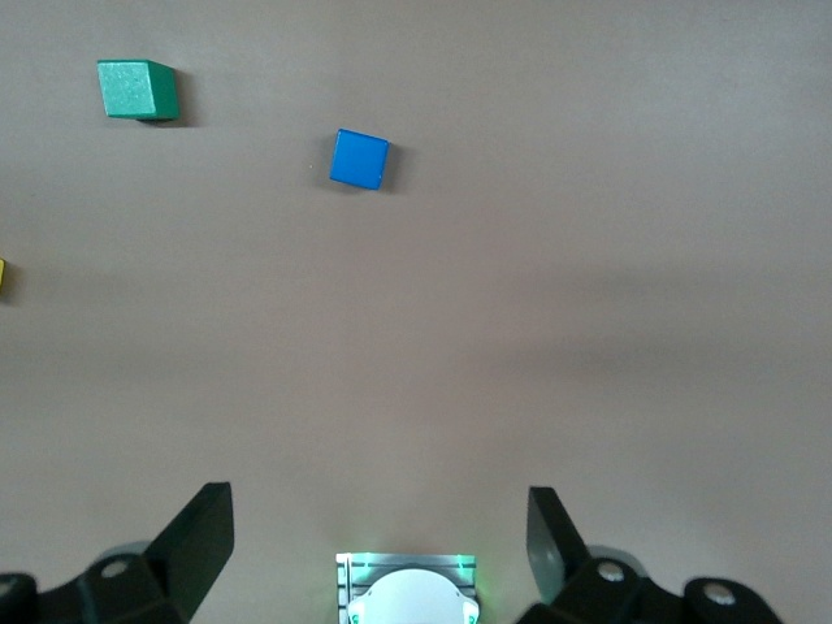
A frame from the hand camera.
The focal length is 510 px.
What distance along the pointing axis separates the jaws from the blue block at 359,155?
A: 245mm B: 352mm
B
Side offset from my fingertips to the blue block at 359,155?
A: left: 45mm B: right: 45mm
A
In the gripper frame, how far must I translate up or down so I'm aligned with the blue block at 359,155?
A: down: 176mm B: up: 176mm
B
